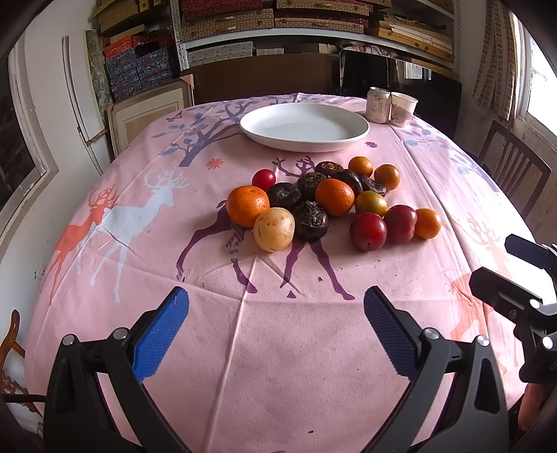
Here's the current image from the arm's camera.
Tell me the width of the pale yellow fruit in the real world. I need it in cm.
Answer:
3.9 centimetres
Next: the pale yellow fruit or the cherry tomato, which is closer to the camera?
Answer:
the pale yellow fruit
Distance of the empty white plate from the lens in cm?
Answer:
41.8 centimetres
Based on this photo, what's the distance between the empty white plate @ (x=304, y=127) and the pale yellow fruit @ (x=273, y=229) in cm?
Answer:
31.9 centimetres
